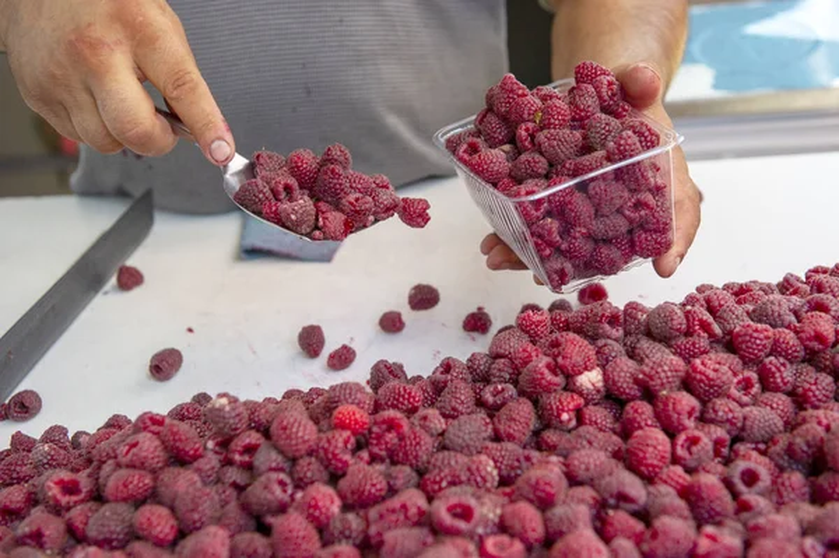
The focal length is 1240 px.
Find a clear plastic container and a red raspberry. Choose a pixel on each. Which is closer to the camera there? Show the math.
Clear plastic container: pixel (554, 214), depth ≈ 67.8 cm
Red raspberry: pixel (648, 452), depth ≈ 55.5 cm
Comparison: 55.5 < 67.8
Answer: red raspberry
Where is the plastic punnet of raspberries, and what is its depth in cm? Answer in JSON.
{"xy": [581, 154], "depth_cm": 69.0}
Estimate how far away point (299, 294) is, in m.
0.846
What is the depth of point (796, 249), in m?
0.834
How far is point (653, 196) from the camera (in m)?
0.686
